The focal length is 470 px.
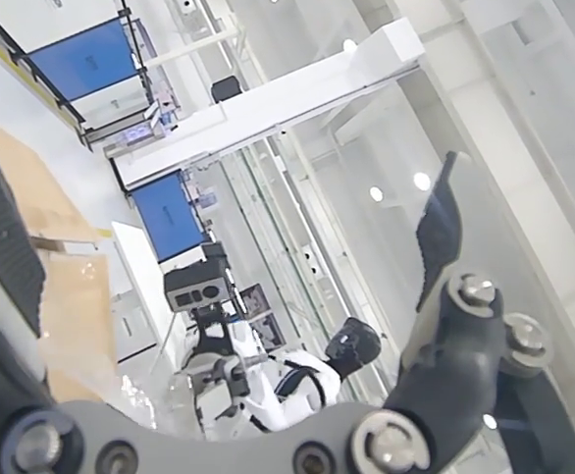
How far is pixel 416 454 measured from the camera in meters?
0.067

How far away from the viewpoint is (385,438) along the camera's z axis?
6.7 centimetres

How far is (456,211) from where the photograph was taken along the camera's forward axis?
0.102 m

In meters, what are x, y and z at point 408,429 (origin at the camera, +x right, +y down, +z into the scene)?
(0.015, 0.024, 0.069)

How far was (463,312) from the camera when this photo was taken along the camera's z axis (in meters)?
0.084

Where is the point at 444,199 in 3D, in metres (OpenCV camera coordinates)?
(0.034, -0.008, 0.108)

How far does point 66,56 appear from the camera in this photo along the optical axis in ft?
12.015

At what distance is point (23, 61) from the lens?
3.504m

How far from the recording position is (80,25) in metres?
3.321

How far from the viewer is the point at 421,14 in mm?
4392

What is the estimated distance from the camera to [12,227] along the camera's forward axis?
96 millimetres
